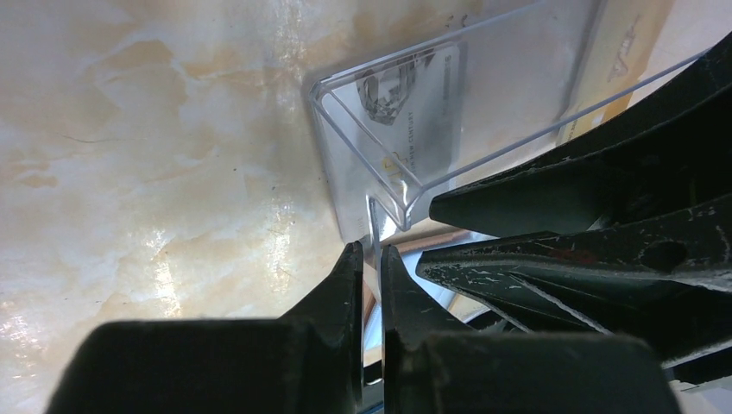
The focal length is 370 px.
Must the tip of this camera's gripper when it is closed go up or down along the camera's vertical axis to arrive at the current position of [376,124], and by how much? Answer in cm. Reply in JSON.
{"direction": "up", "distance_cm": 5.2}

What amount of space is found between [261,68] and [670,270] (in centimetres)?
12.1

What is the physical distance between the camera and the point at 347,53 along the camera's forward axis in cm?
12.2

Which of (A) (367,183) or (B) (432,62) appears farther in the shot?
(A) (367,183)

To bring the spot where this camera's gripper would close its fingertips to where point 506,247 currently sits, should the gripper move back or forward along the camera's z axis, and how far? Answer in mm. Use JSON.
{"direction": "back", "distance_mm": 27}

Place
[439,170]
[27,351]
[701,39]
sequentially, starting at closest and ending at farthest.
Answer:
1. [27,351]
2. [439,170]
3. [701,39]

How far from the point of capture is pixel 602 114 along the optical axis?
0.778ft

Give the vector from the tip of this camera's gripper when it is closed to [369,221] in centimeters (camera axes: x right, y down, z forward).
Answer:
(-0.2, -1.2, 3.5)

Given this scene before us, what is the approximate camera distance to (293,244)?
0.551 feet

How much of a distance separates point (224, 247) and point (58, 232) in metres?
0.05

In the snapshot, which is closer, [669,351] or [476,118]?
[669,351]

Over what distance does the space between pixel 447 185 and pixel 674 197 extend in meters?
0.10

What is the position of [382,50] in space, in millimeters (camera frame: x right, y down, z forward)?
(4, -54, 128)

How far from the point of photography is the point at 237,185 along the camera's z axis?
0.438ft

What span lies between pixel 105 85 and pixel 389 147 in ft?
0.33

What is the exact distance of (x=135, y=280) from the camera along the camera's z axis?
137mm

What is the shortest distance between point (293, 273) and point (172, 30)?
0.12 metres

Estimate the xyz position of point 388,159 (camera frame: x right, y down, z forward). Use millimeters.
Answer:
(7, -21, 163)

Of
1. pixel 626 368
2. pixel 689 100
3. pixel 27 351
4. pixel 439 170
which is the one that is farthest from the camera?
pixel 439 170

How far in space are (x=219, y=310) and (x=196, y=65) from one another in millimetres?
113

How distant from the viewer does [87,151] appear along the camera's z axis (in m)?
0.10

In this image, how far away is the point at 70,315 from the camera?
13.2cm

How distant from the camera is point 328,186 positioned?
6.15 inches

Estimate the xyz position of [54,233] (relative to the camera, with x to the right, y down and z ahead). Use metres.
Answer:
(-0.096, 0.008, 0.111)

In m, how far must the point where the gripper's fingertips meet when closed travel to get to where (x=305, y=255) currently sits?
0.04

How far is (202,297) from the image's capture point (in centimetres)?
16.0

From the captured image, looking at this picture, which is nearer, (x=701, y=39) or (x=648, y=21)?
(x=648, y=21)
